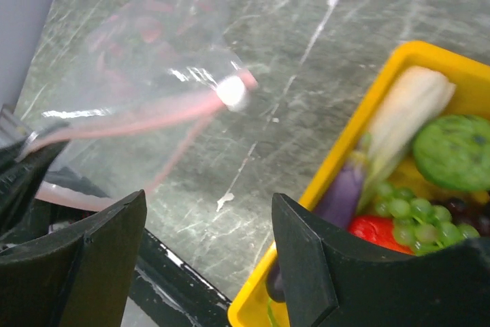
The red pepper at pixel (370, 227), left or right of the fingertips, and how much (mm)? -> 161 mm right.
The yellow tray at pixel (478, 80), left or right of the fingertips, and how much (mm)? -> 238 mm right.
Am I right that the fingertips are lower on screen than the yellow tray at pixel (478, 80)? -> Yes.
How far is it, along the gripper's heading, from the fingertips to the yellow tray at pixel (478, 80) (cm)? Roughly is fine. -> The yellow tray at pixel (478, 80) is 15 cm ahead.
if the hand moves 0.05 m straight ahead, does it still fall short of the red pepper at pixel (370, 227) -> yes
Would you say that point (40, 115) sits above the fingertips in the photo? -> Yes.
